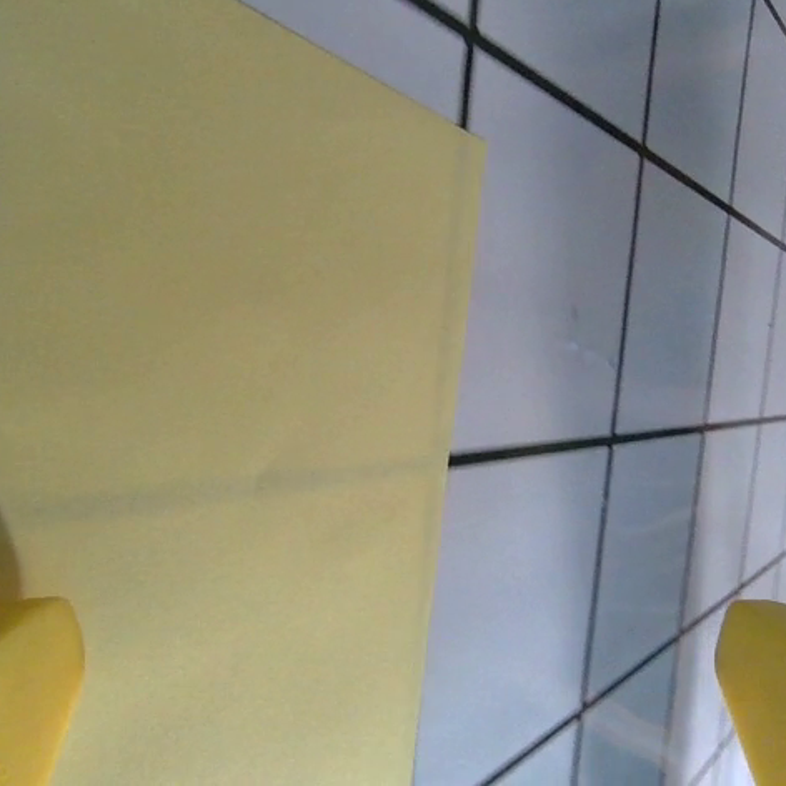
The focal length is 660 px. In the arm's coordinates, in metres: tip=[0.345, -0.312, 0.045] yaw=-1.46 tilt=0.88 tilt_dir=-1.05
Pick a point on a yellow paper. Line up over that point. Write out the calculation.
Yellow paper: pixel (167, 248)
Going straight down, the gripper lands at: (235, 557)
Offset right in the picture ≈ -0.010 m
Offset up in the picture ≈ 0.054 m
Picture right, in the arm's axes = (cos(yaw), sin(yaw)) = (cos(-1.46), sin(-1.46)) = (0.111, -0.994)
Picture up, in the arm's axes = (-sin(yaw), cos(yaw)) = (0.994, 0.111)
Move = offset right * picture right + offset up * picture up = -0.010 * (0.111, -0.994) + 0.054 * (0.994, 0.111) = (0.053, 0.016) m
Goal = tip + move = (0.345, -0.312) + (0.053, 0.016) = (0.398, -0.296) m
Length of the move = sqrt(0.053^2 + 0.016^2) = 0.055 m
Lined up before moving (within 0.02 m)? 0.055 >= 0.02, so no
